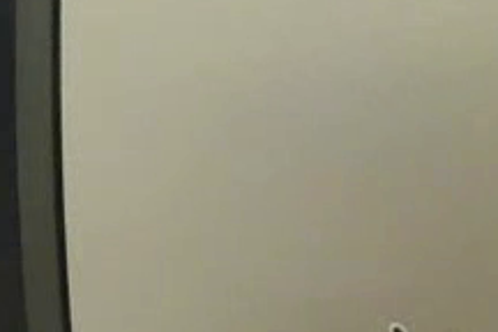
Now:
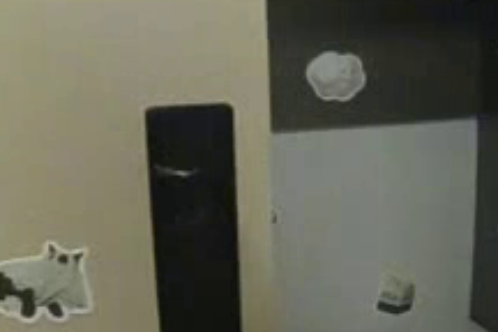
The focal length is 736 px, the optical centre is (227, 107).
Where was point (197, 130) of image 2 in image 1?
out of view
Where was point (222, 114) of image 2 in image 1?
out of view
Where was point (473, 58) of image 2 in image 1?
out of view
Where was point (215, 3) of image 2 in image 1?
out of view
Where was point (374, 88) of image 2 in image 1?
out of view
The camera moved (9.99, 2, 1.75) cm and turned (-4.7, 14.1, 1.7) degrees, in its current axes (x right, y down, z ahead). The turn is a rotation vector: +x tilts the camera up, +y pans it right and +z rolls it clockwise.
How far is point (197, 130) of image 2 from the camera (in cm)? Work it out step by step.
In image 1: out of view, so can't triangulate
Depth ≈ 23.8 cm
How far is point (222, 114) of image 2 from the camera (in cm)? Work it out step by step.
In image 1: out of view, so can't triangulate
Depth ≈ 23.8 cm
